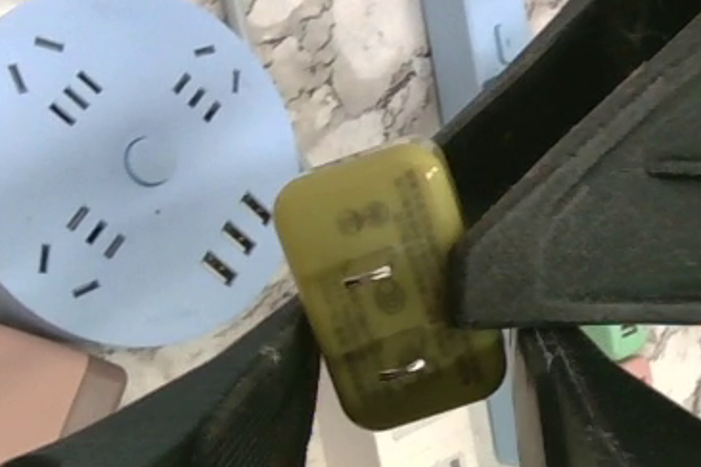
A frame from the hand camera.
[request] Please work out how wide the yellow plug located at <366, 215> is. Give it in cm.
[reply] 2.2 cm
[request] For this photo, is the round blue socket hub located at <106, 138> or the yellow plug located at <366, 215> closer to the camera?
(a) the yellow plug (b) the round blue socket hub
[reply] (a) the yellow plug
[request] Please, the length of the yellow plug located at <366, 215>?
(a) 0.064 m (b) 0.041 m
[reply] (b) 0.041 m
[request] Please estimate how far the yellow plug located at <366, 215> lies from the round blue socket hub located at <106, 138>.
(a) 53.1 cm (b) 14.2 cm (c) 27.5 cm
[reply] (b) 14.2 cm
